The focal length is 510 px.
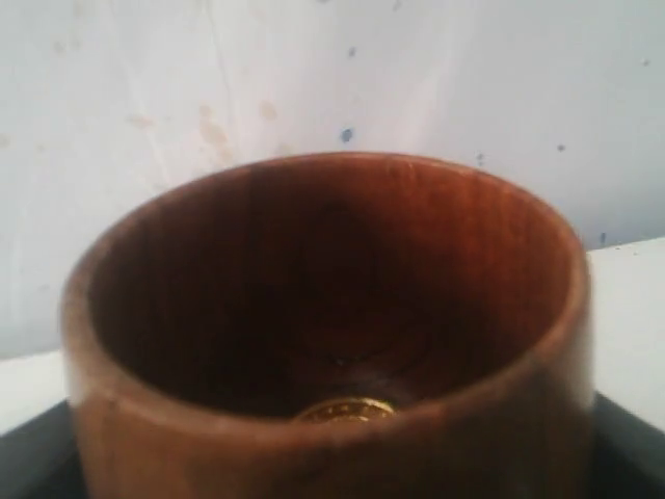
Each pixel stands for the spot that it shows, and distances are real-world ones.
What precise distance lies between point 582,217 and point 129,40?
0.409 meters

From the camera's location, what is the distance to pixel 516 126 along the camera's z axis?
411 mm

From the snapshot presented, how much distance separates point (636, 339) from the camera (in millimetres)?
392

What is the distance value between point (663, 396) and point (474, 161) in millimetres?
212

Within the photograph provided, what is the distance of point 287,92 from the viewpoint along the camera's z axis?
35.5 centimetres

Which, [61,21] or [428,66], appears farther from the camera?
[428,66]

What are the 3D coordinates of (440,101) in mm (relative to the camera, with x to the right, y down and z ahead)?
(82, -94, 384)

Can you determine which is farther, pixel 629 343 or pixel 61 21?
pixel 629 343

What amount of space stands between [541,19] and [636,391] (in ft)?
0.876

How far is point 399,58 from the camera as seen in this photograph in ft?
1.178

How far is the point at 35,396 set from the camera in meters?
0.387

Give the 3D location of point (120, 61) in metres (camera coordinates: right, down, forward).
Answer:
(-0.132, -0.103, 0.323)

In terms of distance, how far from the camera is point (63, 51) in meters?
0.314

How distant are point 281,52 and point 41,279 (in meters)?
0.255

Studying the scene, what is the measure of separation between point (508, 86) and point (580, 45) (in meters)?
0.059

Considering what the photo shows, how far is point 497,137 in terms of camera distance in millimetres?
413

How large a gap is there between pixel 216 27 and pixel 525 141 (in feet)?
0.842

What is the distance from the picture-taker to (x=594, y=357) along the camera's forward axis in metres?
0.378

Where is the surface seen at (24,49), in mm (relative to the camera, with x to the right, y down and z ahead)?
(-183, -106, 309)

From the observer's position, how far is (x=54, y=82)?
0.323m
